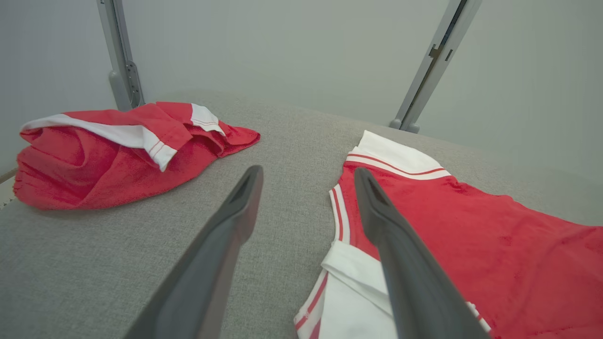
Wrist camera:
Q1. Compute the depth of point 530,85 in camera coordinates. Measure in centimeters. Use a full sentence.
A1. From where the picture was taken, point 530,85 is about 71.5 centimeters away.

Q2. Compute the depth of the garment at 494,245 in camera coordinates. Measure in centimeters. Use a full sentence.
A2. From where the picture was taken, the garment at 494,245 is about 25.7 centimeters away.

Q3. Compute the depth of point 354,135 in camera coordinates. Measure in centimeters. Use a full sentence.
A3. From where the picture was taken, point 354,135 is about 40.6 centimeters away.

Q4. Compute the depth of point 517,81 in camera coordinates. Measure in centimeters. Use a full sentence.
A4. From where the picture was taken, point 517,81 is about 71.3 centimeters away.

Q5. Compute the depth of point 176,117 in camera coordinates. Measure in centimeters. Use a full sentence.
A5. From where the picture was taken, point 176,117 is about 25.8 centimeters away.

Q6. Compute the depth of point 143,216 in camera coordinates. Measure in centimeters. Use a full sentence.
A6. From where the picture was taken, point 143,216 is about 21.7 centimeters away.

